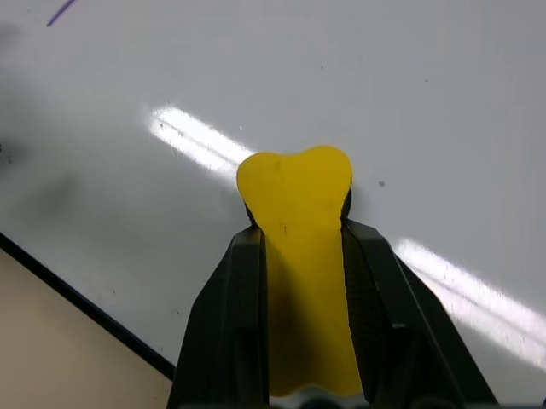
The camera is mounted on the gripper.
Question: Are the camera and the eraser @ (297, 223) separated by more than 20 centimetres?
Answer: no

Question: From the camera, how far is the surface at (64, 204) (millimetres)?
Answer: 125 millimetres

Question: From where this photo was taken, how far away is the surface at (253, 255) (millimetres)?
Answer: 78 millimetres

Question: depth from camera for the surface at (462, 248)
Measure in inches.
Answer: 4.3 inches

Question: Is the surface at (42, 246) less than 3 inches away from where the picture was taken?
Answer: no

